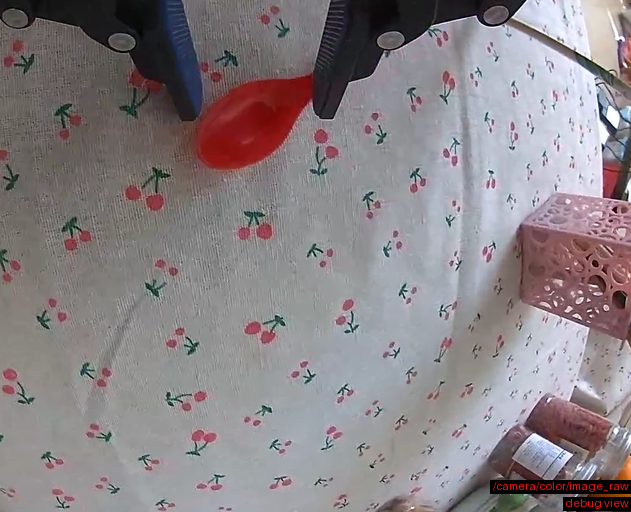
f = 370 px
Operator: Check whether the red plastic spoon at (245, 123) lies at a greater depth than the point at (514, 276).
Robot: No.
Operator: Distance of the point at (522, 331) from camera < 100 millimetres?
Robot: No.
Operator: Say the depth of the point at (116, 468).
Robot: 134 millimetres.
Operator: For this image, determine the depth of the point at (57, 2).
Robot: 48 millimetres.
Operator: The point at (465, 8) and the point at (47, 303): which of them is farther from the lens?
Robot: The point at (47, 303).
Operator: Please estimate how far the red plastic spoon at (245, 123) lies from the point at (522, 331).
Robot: 278 millimetres.
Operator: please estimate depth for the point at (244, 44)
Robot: 116 millimetres.
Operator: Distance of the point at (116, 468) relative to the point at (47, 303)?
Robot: 91 millimetres.
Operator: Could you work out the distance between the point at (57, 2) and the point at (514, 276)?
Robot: 288 millimetres.
